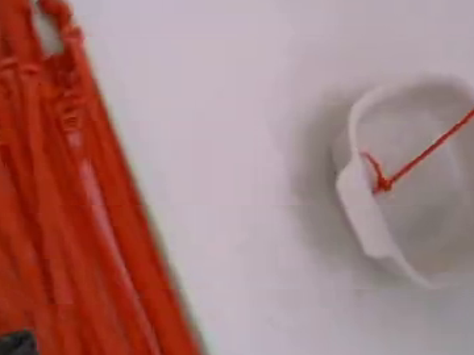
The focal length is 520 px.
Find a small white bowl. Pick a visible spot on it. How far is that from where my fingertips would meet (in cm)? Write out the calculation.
Where the fingertips would meet: pixel (293, 354), depth ≈ 9.5 cm
Small white bowl: pixel (447, 218), depth ≈ 42.4 cm
Ahead = object depth − fingertip depth = 42.4 − 9.5 = 32.9 cm
Right of the fingertips ≈ 12.9 cm
Down from the fingertips ≈ 0.8 cm
Total distance = √(ahead² + right² + down²) = √(32.9² + 12.9² + 0.8²) = 35.3 cm
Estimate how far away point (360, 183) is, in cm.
31.6
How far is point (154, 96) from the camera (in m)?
0.294
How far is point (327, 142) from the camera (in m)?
0.372
